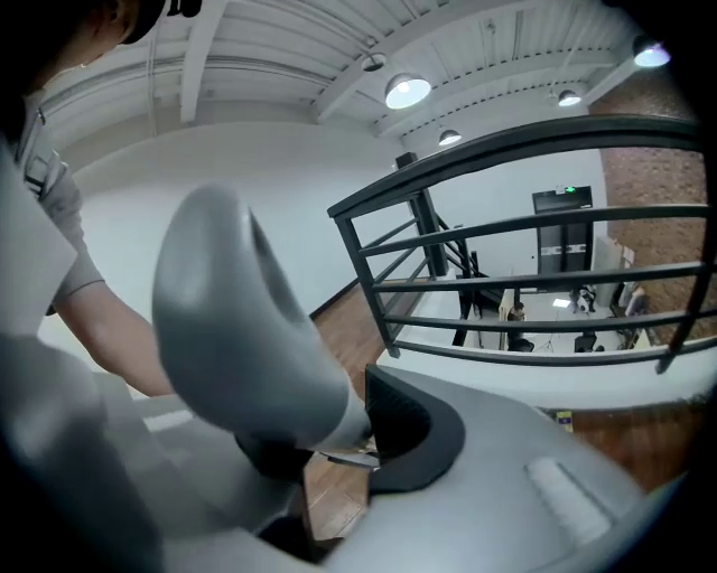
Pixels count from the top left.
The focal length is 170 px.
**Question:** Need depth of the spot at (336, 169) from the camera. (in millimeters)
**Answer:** 2404 millimeters.

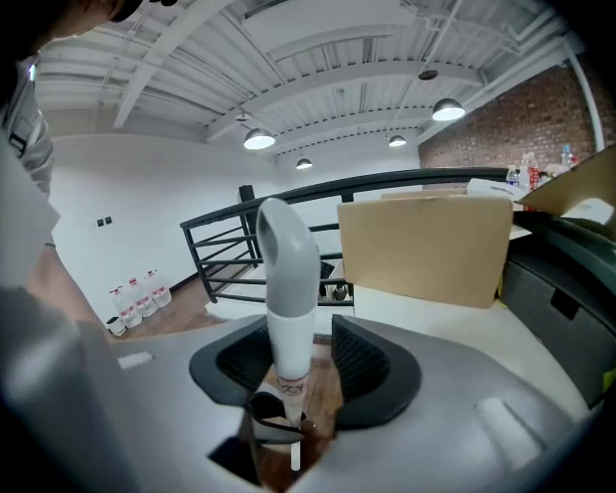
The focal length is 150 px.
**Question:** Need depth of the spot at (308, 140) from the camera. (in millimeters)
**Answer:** 4781 millimeters.

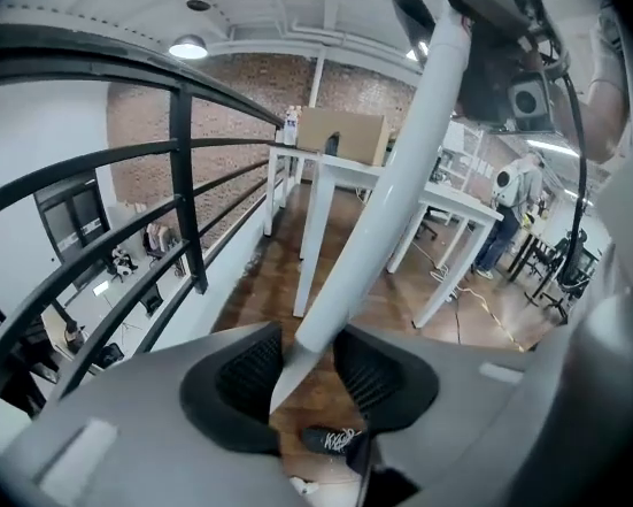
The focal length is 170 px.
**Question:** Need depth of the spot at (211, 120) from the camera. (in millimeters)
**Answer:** 2506 millimeters.

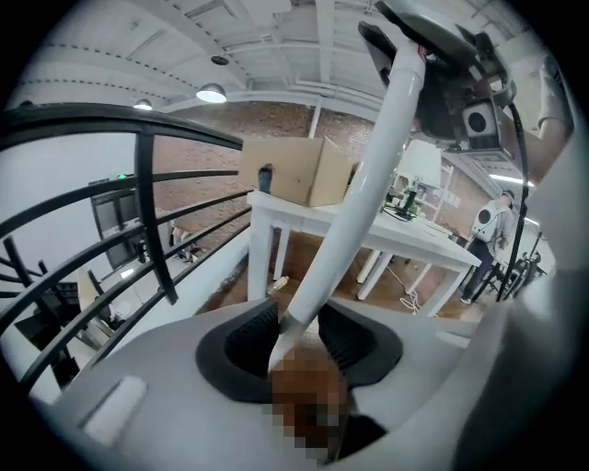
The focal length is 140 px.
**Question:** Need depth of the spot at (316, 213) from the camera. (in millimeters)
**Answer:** 291 millimeters.

